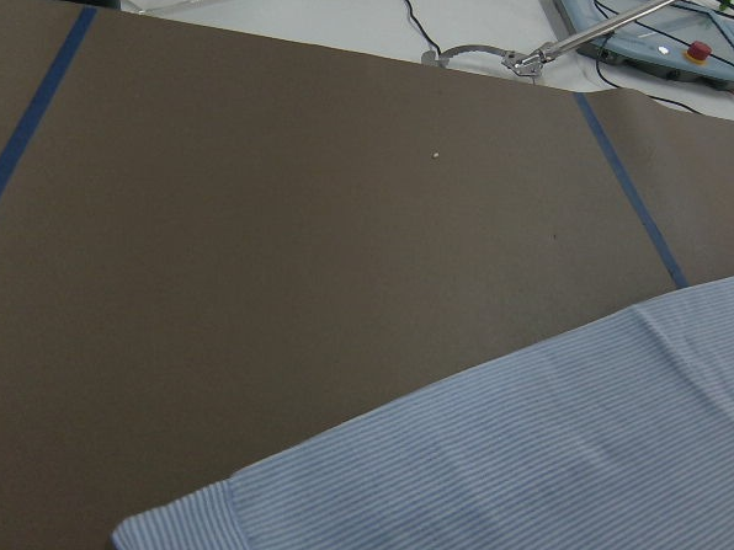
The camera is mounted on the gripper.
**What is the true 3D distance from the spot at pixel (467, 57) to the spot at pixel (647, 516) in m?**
0.608

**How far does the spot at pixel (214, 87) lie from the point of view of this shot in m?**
0.390

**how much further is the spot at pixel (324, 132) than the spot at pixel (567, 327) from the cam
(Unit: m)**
0.065

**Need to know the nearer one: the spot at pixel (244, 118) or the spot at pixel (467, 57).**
spot at pixel (244, 118)

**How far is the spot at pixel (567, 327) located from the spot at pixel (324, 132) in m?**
0.199

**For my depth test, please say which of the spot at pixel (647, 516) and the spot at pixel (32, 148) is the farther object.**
spot at pixel (32, 148)

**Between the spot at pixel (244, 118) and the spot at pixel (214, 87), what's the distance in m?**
0.037

